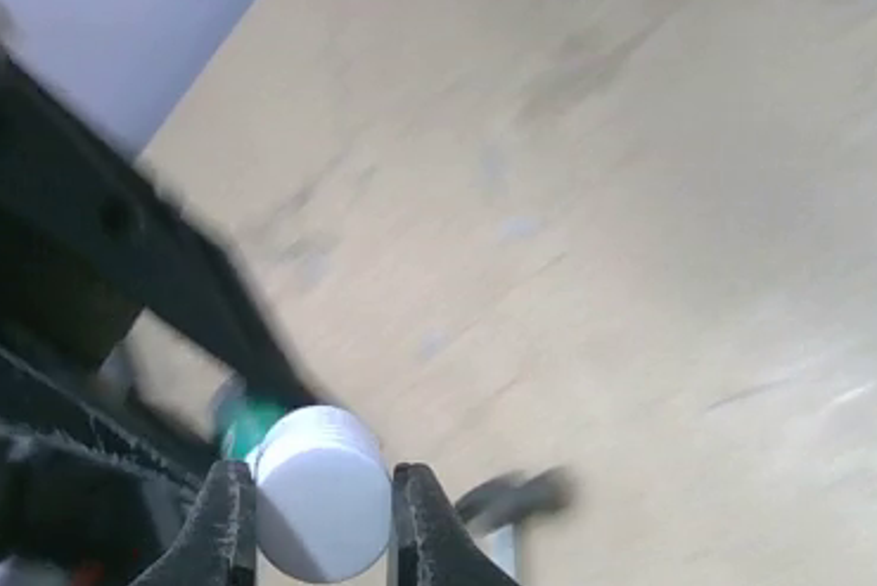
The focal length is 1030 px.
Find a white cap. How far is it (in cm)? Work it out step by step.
Pixel: (318, 463)
Edge pixels: (259, 502), (390, 486)
Apparent size = sqrt((390 - 259)^2 + (502 - 486)^2) = 132 px
Actual size: about 1.8 cm
Depth = focal length * actual size / apparent size = 1030 * 1.8 / 132 = 14.0 cm
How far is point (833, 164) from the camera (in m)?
0.397
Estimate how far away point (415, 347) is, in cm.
52.2
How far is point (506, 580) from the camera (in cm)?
10.7
